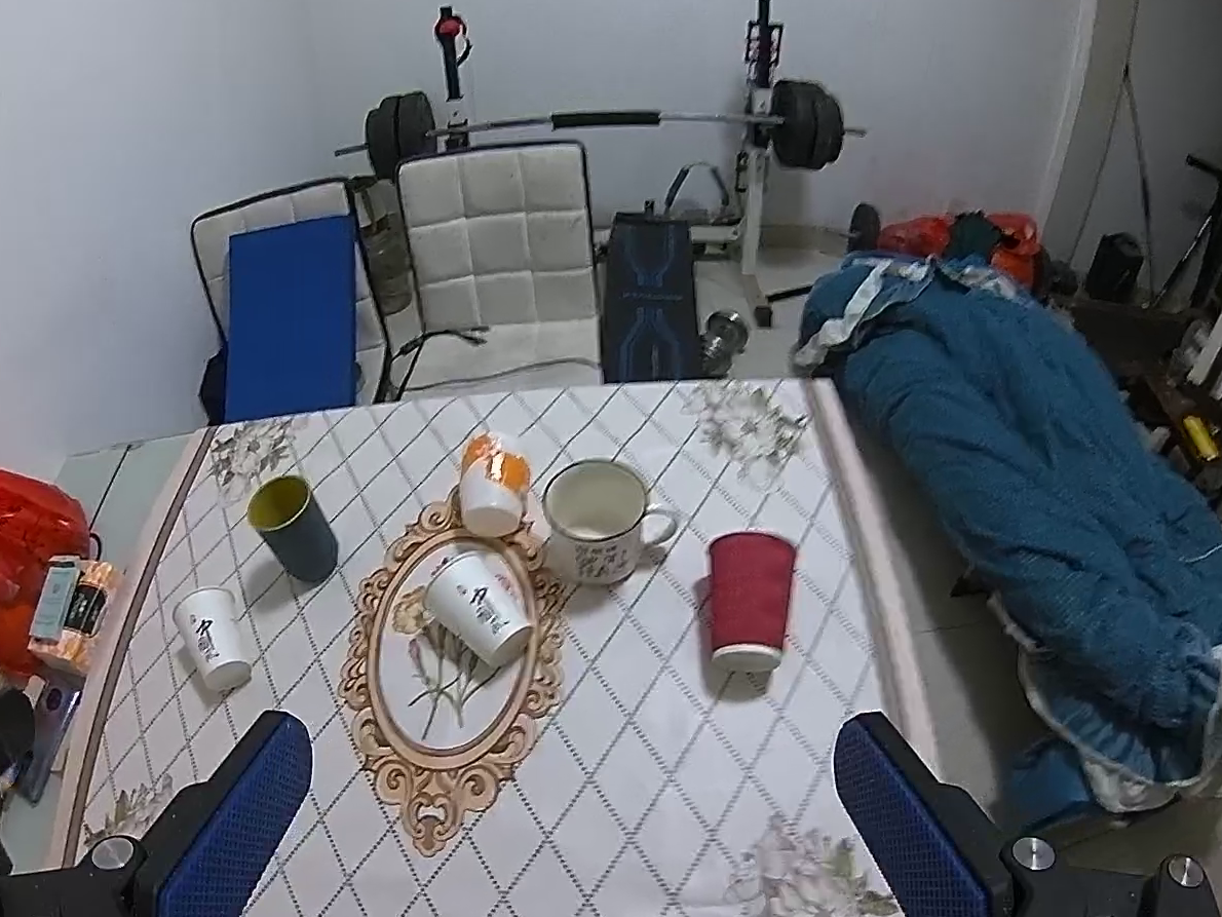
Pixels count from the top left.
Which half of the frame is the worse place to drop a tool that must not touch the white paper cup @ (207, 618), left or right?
Left
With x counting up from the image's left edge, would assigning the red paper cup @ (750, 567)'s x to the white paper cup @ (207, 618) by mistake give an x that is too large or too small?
Too large
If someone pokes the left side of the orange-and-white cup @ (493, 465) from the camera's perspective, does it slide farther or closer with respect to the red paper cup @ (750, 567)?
Closer
